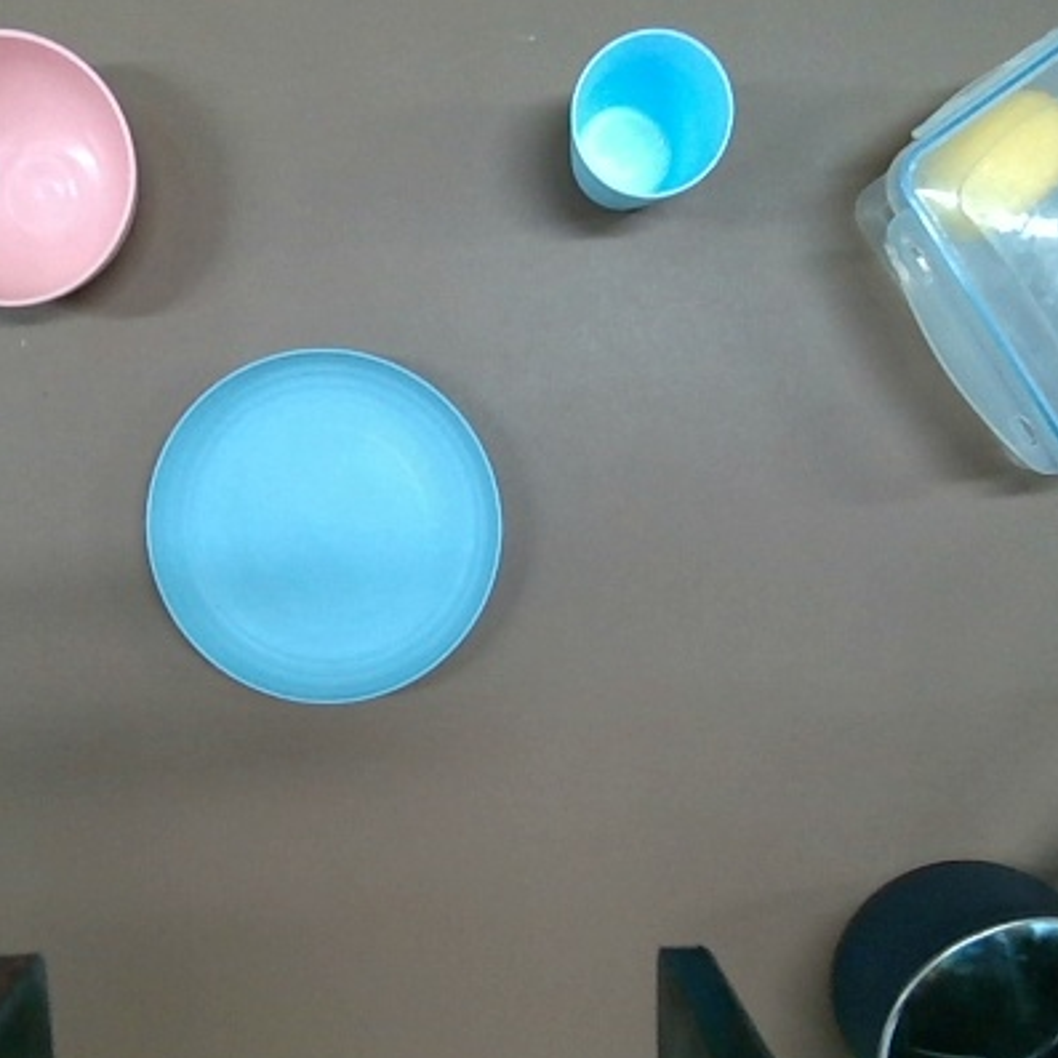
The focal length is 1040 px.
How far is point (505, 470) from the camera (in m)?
0.593
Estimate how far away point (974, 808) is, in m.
0.618
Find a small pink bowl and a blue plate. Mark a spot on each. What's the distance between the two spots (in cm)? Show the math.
Small pink bowl: at (1, 137), depth ≈ 55.8 cm
Blue plate: at (321, 505), depth ≈ 59.4 cm
Gap across the image ≈ 26.2 cm
Depth gap = 59.4 - 55.8 = 3.6 cm
Distance = sqrt(gap across the image^2 + depth gap^2) = sqrt(26.2^2 + 3.6^2) = 26.4 cm
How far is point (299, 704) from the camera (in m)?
0.617
